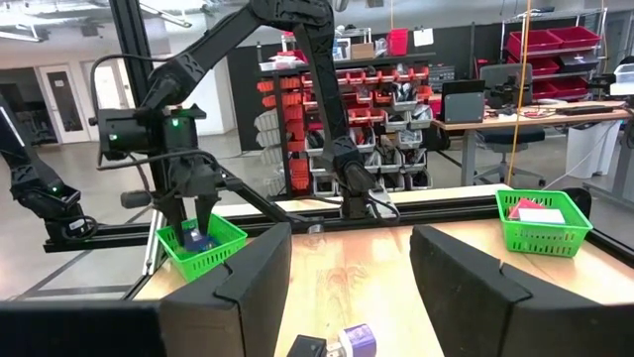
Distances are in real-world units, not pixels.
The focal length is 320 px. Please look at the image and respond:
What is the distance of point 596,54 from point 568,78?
1.661ft

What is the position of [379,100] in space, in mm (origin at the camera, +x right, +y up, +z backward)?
(410, 539, -2160)

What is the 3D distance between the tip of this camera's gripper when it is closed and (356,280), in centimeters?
38.9

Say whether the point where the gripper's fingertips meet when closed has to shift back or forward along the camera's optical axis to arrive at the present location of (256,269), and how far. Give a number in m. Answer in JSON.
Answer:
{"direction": "back", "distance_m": 0.038}

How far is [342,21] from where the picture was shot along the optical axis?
15.292 ft

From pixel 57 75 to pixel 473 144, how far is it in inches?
218.76

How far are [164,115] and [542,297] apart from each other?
0.502 m

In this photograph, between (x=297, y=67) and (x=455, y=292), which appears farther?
(x=297, y=67)

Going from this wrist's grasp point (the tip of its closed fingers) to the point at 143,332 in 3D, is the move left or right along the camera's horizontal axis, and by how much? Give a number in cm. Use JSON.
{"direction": "left", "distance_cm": 3.0}

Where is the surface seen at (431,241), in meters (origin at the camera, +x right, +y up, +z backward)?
(0.031, -0.017, -0.088)

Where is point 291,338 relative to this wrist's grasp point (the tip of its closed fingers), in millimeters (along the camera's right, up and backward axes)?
(-43, -168, -269)

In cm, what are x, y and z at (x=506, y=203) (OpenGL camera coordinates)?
(34.7, -4.2, -58.8)

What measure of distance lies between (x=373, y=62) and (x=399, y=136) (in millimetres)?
515

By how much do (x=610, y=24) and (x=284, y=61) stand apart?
463.4 centimetres

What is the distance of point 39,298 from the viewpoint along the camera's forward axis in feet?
6.170

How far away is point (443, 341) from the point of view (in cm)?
8.3

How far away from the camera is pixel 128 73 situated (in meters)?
0.564

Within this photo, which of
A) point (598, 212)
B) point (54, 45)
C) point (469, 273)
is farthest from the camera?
point (54, 45)

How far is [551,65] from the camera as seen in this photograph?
13.999 feet

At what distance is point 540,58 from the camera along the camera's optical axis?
4.262 meters

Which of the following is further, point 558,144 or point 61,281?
point 558,144

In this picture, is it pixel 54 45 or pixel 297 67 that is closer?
pixel 297 67

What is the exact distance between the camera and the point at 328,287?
0.464 meters

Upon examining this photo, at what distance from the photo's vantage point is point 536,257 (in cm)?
48.7

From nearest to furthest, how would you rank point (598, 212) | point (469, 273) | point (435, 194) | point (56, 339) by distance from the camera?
point (56, 339) < point (469, 273) < point (435, 194) < point (598, 212)

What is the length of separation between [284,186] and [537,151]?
10.103 feet

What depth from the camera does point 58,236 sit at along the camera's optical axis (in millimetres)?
633
